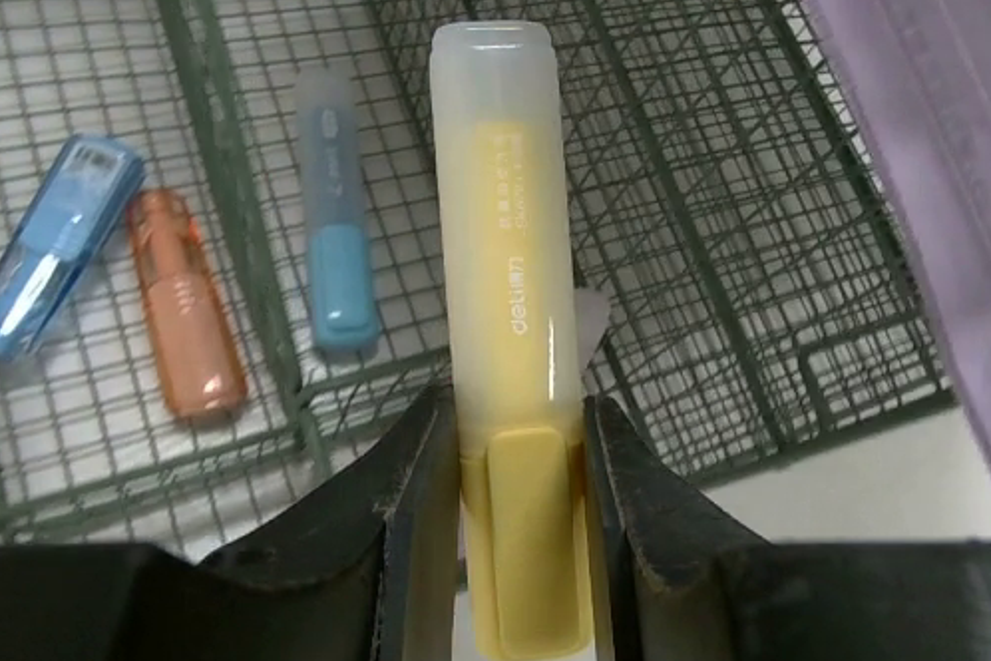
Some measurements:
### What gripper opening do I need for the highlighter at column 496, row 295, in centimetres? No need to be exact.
2

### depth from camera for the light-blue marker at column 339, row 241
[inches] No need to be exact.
11

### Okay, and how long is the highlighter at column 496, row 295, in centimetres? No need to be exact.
12

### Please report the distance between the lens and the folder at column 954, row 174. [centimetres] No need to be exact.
9

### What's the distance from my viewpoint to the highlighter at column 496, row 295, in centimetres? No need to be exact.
14

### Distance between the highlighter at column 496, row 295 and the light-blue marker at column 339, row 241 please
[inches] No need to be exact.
7

